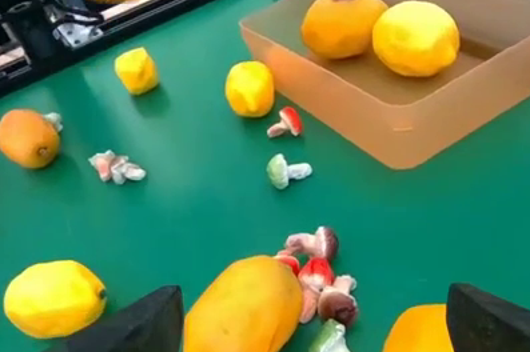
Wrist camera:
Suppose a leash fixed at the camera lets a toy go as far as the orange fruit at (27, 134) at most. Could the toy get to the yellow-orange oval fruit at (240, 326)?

yes

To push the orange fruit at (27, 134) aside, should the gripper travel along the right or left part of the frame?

left

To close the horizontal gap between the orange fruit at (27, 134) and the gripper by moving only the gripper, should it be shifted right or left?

left

